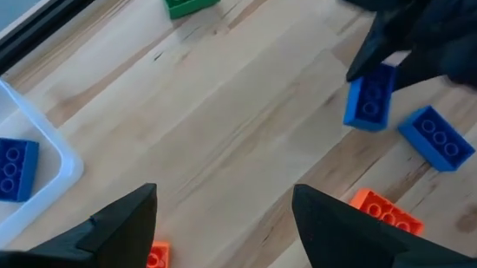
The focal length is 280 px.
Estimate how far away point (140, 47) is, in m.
0.324
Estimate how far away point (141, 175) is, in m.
0.304
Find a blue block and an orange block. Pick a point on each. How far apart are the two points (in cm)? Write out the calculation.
Blue block: at (429, 133), depth ≈ 29.1 cm
Orange block: at (368, 201), depth ≈ 28.2 cm
Difference across the image ≈ 9.9 cm
Depth difference = 29.1 - 28.2 = 0.9 cm
Straight-line distance = √(difference across the image² + depth difference²) = √(9.9² + 0.9²) = 9.9 cm
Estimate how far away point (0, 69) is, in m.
0.317
